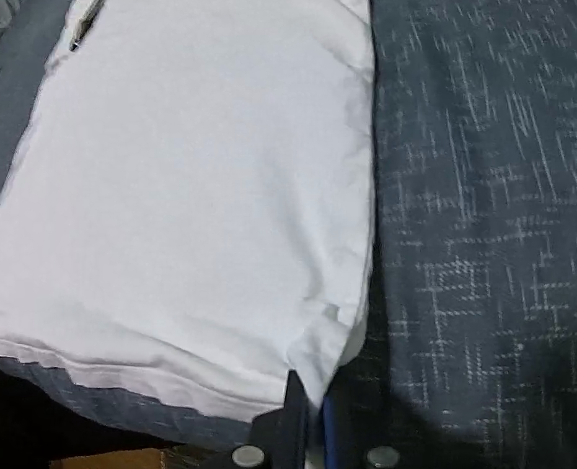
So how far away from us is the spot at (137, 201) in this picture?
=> Around 9 in.
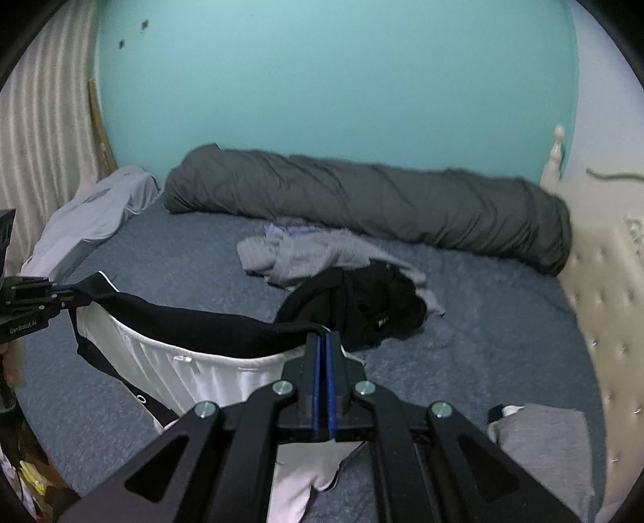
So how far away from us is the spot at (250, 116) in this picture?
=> Around 37 in.
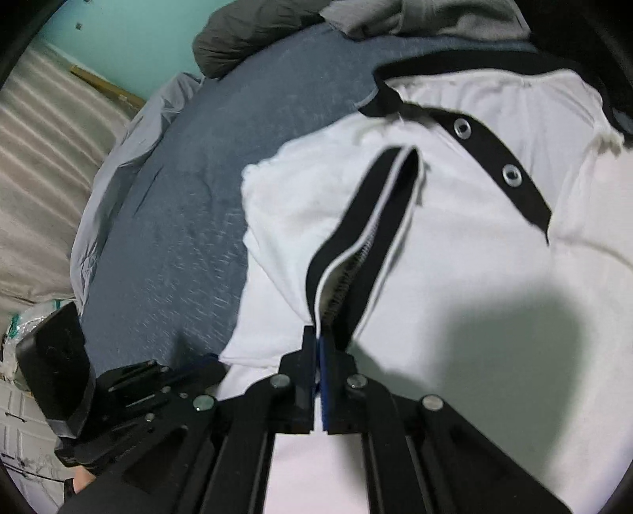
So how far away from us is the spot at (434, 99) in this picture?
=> Around 5 in.
